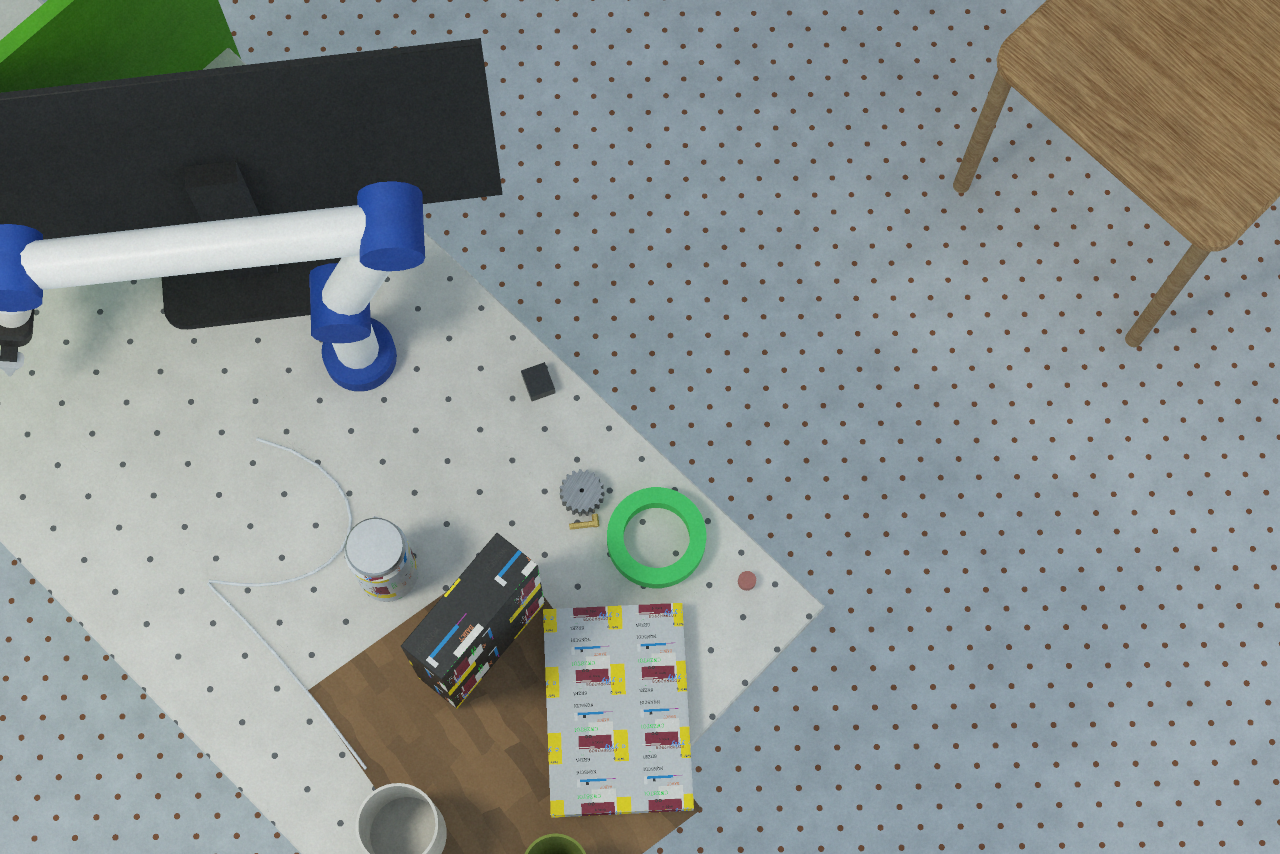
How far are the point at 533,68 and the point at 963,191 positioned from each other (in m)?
0.750

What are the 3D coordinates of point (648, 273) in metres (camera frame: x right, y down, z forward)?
(0.014, -0.251, 3.361)

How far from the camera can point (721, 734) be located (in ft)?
10.331

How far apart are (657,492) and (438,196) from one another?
1.378 feet

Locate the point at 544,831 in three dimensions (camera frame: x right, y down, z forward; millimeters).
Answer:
(-105, 444, 2255)

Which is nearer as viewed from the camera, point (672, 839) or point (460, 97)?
point (460, 97)

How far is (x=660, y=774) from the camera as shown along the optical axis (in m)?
2.249

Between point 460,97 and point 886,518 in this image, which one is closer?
point 460,97

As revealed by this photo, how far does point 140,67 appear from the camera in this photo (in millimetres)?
2396

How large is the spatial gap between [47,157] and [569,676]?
78.6 cm

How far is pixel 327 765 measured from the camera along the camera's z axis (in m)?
2.275

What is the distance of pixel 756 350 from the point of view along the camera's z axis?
10.909 ft

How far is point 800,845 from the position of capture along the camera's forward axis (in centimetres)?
310.3

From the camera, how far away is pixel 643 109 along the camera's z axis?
3.443 metres

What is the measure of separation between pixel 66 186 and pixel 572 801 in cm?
85.6

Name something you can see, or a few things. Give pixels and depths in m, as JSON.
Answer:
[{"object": "block", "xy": [538, 381], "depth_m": 2.386}, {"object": "jar", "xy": [381, 559], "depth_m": 2.203}]

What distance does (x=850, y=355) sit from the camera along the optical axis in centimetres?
332.4

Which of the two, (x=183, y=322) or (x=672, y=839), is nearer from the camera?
(x=183, y=322)
